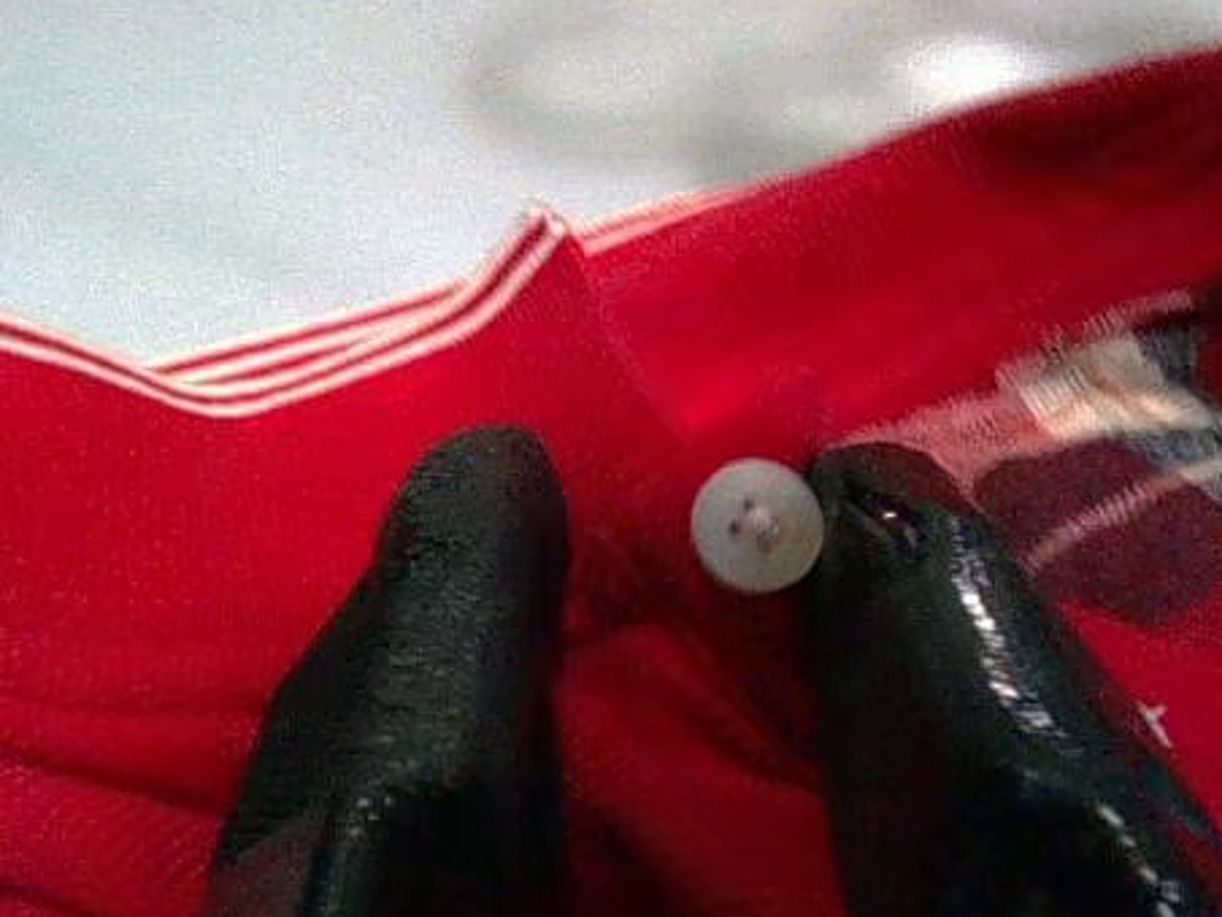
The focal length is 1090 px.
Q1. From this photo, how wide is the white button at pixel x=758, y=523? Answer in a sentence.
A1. The white button at pixel x=758, y=523 is approximately 1.0 centimeters in width.

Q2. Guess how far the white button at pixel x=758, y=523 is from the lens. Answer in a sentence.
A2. In camera coordinates, the white button at pixel x=758, y=523 has a depth of 8.7 centimeters.

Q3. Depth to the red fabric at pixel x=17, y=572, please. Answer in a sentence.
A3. The distance from the camera to the red fabric at pixel x=17, y=572 comes out to 9.9 centimeters.

